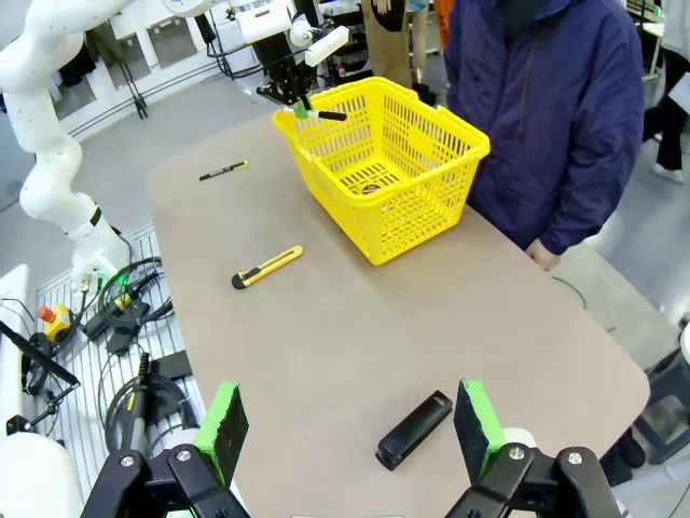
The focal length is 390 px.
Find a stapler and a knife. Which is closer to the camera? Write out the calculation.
Stapler: pixel (415, 428), depth ≈ 45.5 cm
Knife: pixel (266, 267), depth ≈ 70.6 cm
Compare the depths: 45.5 < 70.6
Closer: stapler
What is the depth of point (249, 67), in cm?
372.8
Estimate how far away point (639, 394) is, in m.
0.454
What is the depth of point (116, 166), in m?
2.902
